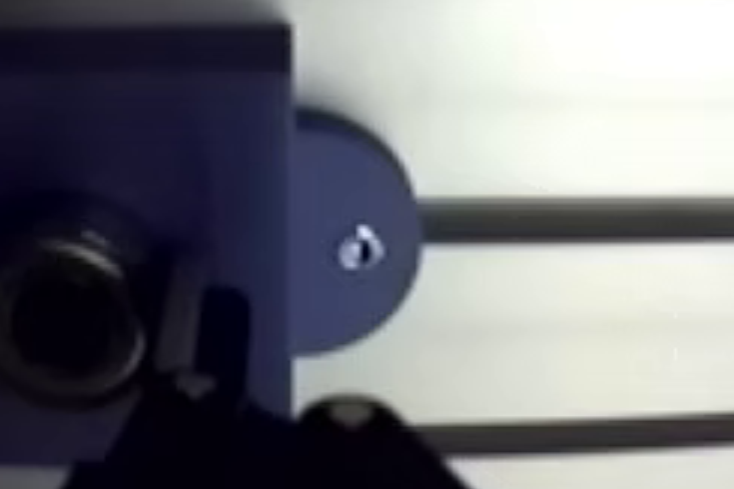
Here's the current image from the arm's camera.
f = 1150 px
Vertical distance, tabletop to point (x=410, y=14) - 0.0 centimetres
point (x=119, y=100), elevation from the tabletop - 2.2 centimetres
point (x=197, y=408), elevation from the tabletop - 8.1 centimetres
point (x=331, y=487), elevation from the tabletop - 8.9 centimetres
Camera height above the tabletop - 18.5 centimetres
